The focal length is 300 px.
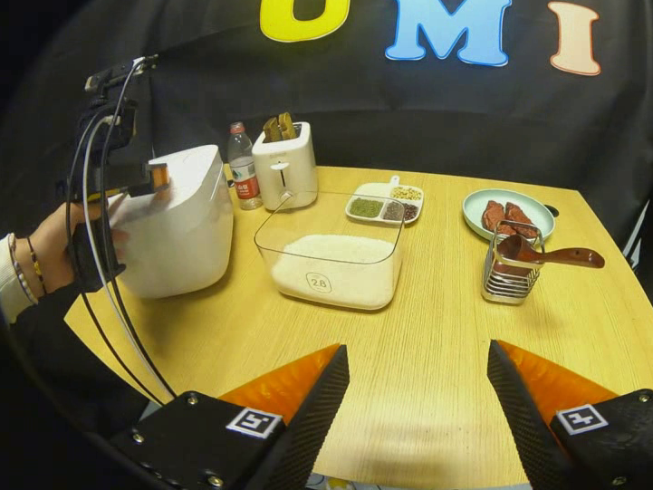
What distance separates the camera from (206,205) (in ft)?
1.373

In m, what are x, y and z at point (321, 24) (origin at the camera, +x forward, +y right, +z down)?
(0.588, -0.079, -0.677)

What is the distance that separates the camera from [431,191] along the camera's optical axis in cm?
64.7

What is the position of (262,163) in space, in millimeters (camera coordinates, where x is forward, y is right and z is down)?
(564, -140, -181)

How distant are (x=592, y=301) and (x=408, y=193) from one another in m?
0.462

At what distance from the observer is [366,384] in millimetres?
301

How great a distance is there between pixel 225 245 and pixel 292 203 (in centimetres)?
14.4

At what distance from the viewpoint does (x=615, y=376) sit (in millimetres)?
192

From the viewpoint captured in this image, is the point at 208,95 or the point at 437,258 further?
the point at 208,95

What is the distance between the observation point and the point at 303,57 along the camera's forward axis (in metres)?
0.669

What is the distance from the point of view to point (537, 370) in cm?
8.9

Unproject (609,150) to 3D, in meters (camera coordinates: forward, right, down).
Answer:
(0.487, 0.782, -0.311)

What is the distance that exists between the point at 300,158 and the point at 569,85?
2.466 feet

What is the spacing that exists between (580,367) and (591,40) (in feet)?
3.037

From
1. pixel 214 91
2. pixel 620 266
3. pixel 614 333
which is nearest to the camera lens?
pixel 614 333

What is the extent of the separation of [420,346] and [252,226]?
436 millimetres

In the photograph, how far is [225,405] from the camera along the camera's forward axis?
8.5 centimetres

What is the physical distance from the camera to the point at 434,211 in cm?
57.5

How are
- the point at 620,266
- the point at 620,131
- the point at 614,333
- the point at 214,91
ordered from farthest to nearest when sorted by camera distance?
the point at 214,91 > the point at 620,131 > the point at 620,266 > the point at 614,333

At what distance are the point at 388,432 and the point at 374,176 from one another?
2.184 ft

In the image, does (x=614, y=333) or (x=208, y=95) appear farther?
(x=208, y=95)

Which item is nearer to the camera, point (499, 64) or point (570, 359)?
point (570, 359)

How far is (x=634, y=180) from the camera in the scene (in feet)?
1.499
